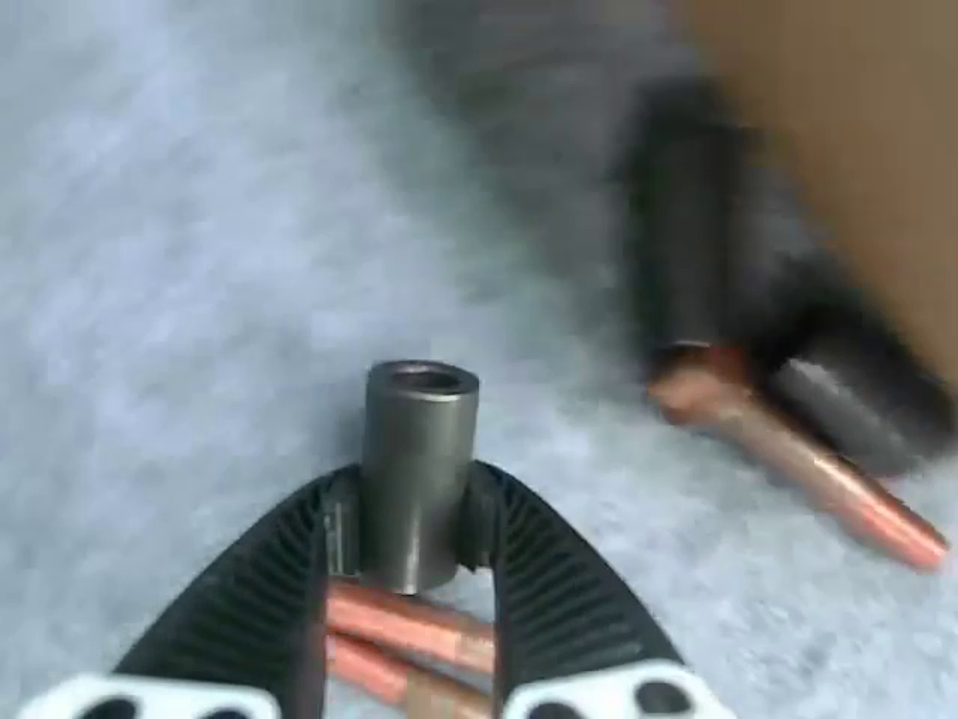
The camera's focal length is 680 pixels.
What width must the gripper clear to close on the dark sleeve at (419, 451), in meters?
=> About 0.018 meters, judging by the image.
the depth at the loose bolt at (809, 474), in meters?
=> It's 0.132 meters away.
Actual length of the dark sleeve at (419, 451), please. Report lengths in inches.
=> 1.5 inches.
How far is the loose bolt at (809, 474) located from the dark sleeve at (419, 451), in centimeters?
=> Looks like 7.7 centimeters.
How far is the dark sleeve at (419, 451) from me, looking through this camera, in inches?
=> 4.3 inches from the camera.
